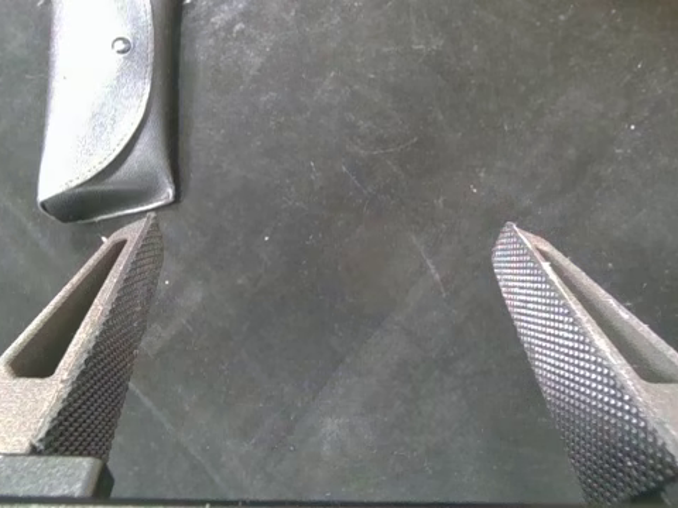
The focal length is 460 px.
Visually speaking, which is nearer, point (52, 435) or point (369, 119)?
point (52, 435)

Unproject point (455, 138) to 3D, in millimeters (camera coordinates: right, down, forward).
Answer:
(58, -58, 237)

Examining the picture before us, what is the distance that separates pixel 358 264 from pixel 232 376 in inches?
3.42

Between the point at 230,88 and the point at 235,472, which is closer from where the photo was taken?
the point at 235,472

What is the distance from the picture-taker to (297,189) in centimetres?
24.3

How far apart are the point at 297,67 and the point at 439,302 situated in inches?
5.82

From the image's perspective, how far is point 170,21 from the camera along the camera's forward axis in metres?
0.257

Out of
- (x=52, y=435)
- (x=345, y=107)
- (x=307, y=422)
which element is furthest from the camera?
(x=345, y=107)

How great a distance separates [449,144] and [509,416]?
5.22 inches

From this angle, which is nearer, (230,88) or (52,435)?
(52,435)

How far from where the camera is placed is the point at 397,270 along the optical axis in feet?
0.758

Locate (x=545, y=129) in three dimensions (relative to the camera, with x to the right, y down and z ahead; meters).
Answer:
(0.099, -0.060, 0.232)

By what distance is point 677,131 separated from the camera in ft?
0.736

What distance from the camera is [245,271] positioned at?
0.241 metres

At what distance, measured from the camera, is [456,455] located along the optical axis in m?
0.215

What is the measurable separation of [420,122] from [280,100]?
0.076 meters

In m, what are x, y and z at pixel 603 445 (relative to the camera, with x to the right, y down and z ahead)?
(0.043, 0.031, 0.079)

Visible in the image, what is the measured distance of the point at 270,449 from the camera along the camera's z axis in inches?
8.86

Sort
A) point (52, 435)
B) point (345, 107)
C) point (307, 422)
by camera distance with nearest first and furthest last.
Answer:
point (52, 435), point (307, 422), point (345, 107)

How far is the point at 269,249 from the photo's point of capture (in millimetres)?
241

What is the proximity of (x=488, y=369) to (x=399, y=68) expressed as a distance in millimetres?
158

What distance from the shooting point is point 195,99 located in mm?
258

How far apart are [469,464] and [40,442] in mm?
193
